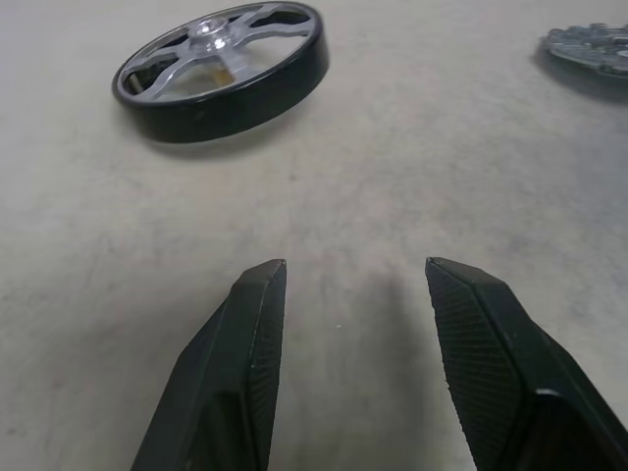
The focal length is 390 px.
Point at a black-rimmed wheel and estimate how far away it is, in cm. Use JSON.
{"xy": [194, 85], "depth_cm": 17.3}
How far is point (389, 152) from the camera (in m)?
0.163
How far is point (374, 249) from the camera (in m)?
0.131
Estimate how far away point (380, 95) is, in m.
0.189
